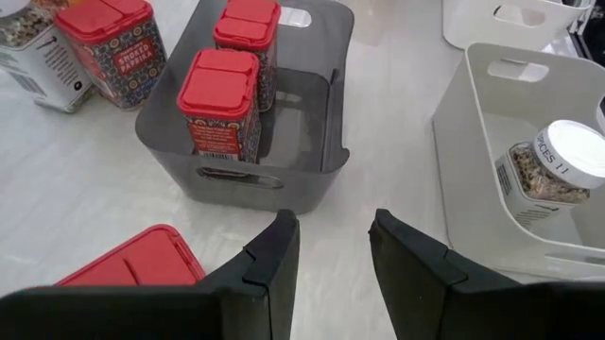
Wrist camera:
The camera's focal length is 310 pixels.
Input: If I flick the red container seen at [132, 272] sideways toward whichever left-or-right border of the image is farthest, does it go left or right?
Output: right
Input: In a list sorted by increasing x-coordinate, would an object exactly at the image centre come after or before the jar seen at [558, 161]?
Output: before
